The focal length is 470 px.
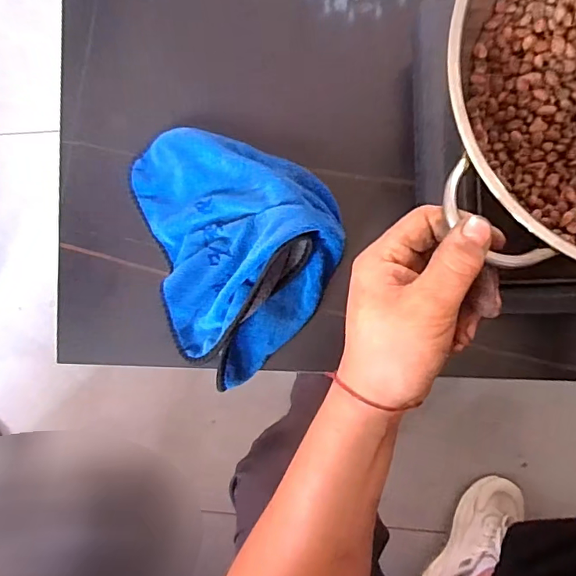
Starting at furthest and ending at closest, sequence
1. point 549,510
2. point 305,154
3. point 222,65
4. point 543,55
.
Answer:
point 549,510
point 305,154
point 222,65
point 543,55

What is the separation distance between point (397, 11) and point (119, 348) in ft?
1.538

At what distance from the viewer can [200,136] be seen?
1.560ft

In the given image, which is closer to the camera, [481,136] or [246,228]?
[481,136]

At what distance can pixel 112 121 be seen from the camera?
1.831ft

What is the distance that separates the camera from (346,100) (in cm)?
73.9

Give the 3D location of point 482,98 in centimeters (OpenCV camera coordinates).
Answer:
(13.4, -13.0, 34.3)

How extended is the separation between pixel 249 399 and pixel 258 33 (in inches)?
26.01

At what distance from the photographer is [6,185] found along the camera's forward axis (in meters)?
1.085

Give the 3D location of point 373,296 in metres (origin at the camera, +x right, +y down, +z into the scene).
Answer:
(0.049, 0.006, 0.274)

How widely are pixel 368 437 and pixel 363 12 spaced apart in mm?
434

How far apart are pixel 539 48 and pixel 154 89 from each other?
43.8cm

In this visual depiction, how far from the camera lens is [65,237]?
517mm

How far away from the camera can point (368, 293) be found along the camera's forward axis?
0.913ft

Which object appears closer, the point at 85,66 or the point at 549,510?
the point at 85,66

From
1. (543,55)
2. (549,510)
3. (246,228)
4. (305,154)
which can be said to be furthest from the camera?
(549,510)

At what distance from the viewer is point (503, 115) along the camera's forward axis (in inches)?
13.31

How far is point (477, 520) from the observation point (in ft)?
2.690

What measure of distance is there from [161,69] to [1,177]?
70.0 cm

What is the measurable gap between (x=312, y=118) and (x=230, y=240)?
36.3 centimetres

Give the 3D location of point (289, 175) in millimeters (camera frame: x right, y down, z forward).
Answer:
(0, -106, 454)

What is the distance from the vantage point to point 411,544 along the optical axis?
89.6 centimetres

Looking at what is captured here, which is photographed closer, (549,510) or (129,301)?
(129,301)
